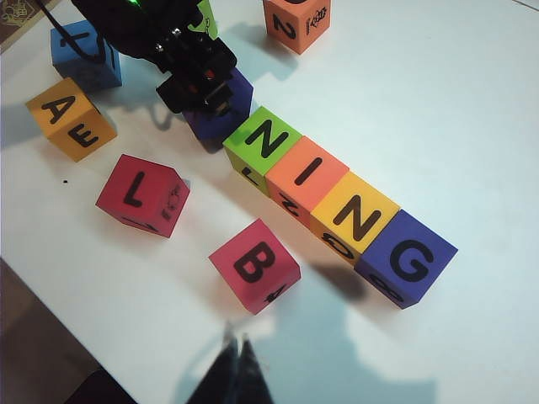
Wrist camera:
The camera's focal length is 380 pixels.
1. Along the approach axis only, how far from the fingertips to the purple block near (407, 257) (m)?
Roughly 0.160 m ahead of the tips.
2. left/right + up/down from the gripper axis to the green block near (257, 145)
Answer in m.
Aligning the claw with the green block near (257, 145) in the end effector's frame takes 0.011 m left and 0.049 m down.
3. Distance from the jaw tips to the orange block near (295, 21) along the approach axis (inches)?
It's 14.1 in.
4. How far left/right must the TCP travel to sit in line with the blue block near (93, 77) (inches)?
Roughly 7.5 in left for the blue block near (93, 77).
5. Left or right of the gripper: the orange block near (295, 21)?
Easy: right.
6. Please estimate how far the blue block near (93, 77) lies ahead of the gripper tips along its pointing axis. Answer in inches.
About 13.9 in.
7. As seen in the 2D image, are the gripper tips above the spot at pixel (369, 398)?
Yes.
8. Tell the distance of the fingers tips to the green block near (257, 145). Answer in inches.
I estimate 9.8 in.
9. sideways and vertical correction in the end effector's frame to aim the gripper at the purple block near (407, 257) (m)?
To center the purple block near (407, 257) on the tool axis, the gripper moves 0.104 m right and 0.102 m down.
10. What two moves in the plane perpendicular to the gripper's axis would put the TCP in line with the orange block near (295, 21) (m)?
To center the orange block near (295, 21) on the tool axis, the gripper moves 0.022 m right and 0.034 m up.
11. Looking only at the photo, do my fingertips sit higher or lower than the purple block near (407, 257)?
In the photo, the fingertips appear lower than the purple block near (407, 257).
